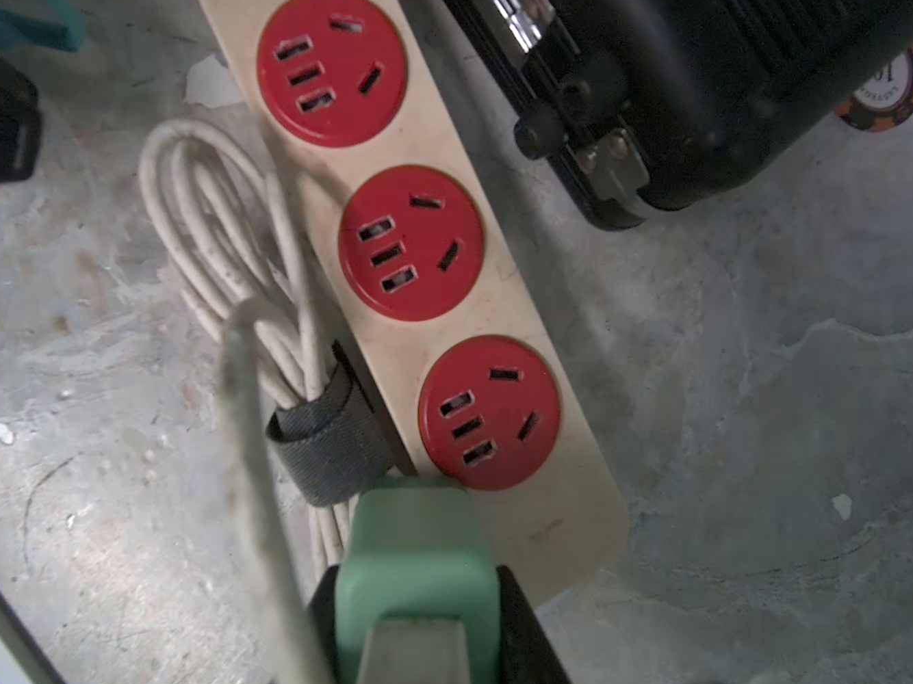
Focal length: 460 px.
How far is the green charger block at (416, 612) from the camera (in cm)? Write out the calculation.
Real size ≈ 2.5 cm
Endpoints: (335, 613), (499, 611)
Size in the image = √((499 - 335)² + (613 - 611)²) = 164 px
Distance from the camera = focal length · real size / size in the image = 460 · 2.5 / 164 = 7.0 cm
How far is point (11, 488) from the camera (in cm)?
12.8
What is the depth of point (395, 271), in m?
0.11
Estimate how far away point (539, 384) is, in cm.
11.5
